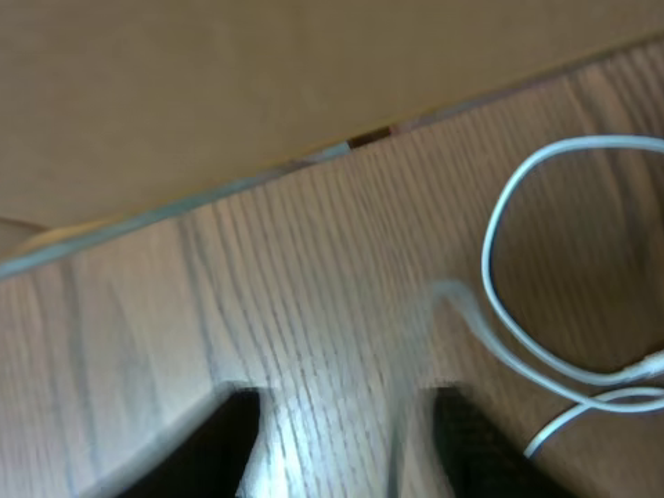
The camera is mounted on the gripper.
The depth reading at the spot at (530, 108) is nineteen centimetres.
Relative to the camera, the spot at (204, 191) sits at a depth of twenty-two centimetres.
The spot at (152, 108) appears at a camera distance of fifteen centimetres.
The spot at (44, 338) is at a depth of twenty-three centimetres.
